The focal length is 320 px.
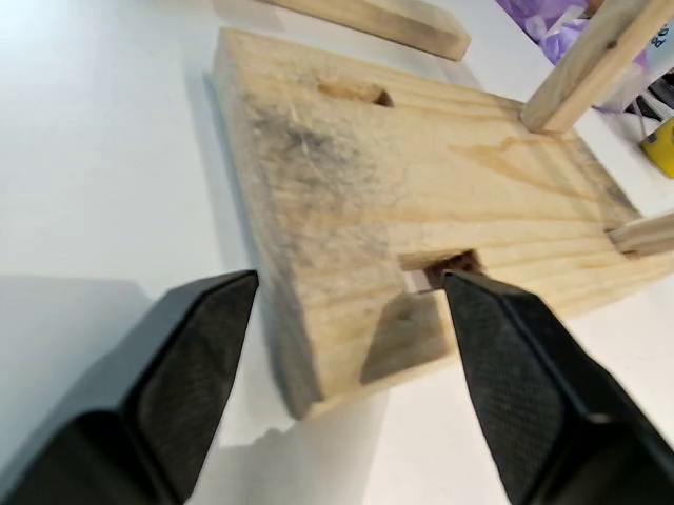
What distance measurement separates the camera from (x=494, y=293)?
0.232 feet

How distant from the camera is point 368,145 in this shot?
0.124 m

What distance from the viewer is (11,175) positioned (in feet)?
0.304

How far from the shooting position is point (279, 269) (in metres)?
0.095

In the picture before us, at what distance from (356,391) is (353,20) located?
239 millimetres

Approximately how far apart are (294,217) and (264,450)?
0.218ft

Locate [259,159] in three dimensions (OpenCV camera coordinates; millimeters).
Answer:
(-26, -35, 101)

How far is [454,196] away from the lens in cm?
13.6

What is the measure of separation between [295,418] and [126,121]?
0.389 ft

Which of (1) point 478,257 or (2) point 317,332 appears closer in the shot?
(2) point 317,332

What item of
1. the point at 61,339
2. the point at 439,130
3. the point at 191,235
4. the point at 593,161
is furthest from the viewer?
the point at 593,161

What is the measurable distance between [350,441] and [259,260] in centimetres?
6.4

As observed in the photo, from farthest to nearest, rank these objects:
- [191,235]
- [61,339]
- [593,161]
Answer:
[593,161] → [191,235] → [61,339]

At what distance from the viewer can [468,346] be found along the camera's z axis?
0.083 meters

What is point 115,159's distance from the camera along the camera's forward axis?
0.353 feet

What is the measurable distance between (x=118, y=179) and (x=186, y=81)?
0.061m

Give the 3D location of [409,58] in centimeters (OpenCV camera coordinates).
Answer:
(5.1, -15.7, 24.0)

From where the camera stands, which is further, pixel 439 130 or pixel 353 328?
pixel 439 130

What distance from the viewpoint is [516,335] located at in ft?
0.200

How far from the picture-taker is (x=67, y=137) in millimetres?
104

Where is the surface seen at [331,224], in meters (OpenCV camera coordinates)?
(-0.003, -0.014, 0.102)

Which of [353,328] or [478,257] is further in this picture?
[478,257]
